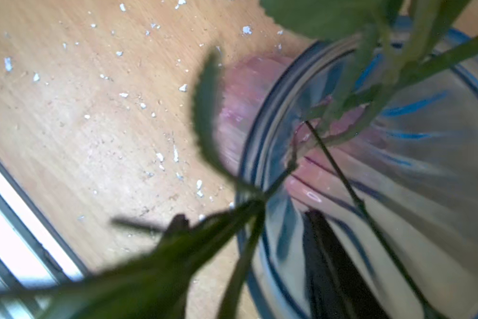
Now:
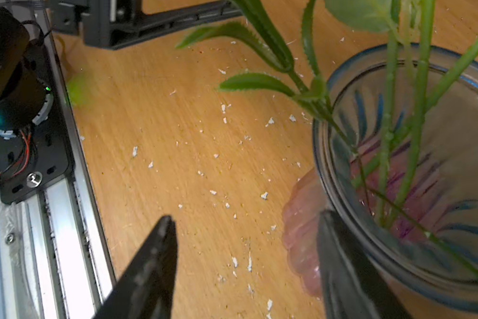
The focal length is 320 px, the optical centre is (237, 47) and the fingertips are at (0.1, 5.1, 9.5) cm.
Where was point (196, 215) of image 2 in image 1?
[108, 122]
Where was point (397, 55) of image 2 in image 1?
[371, 50]
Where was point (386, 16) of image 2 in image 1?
[375, 8]
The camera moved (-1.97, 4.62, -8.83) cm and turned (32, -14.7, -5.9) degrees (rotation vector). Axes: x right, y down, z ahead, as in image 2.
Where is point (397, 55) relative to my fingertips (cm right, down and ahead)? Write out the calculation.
Same point in image 1: (371, 50)
Lens distortion: small
Without the rotation = (371, 50) rotated by (-32, 14.7, 5.9) degrees = (518, 301)
Shift in y = 301 - 55 = 246 px
Pixels from centre = 301 - 47 = 254 px
Depth = (focal length * move down - pixels from centre * move ahead) / shift = (320 * 4.62 - 254 * (-8.83)) / 246 = (1478.4 - (-2242.82)) / 246 = 3721.22 / 246 = 15.1 cm
Right of the camera = (x - centre x) * depth / focal length = (397 - 237) * 15.1 / 320 = 7.5 cm
Down from the camera = (y - centre y) * depth / focal length = (55 - 47) * 15.1 / 320 = 0.4 cm
From the fingertips = (right, down, depth) - fingertips = (7.5, 0.4, 15.1) - (0.1, 5.1, 9.5) = (7.4, -4.7, 5.6) cm
If I closed now, would that point be between the fingertips? no
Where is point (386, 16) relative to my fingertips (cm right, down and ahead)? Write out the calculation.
Same point in image 1: (375, 8)
Lens distortion: small
Without the rotation = (375, 8) rotated by (-32, 14.7, 5.9) degrees = (508, 233)
Shift in y = 233 - 16 = 217 px
Pixels from centre = 233 - 47 = 186 px
Depth = (focal length * move down - pixels from centre * move ahead) / shift = (320 * 4.62 - 186 * (-8.83)) / 217 = (1478.4 - (-1642.38)) / 217 = 3120.78 / 217 = 14.4 cm
Right of the camera = (x - centre x) * depth / focal length = (386 - 237) * 14.4 / 320 = 6.7 cm
Down from the camera = (y - centre y) * depth / focal length = (16 - 47) * 14.4 / 320 = -1.4 cm
From the fingertips = (right, down, depth) - fingertips = (6.7, -1.4, 14.4) - (0.1, 5.1, 9.5) = (6.6, -6.5, 4.9) cm
If I closed now, would that point be between the fingertips? no
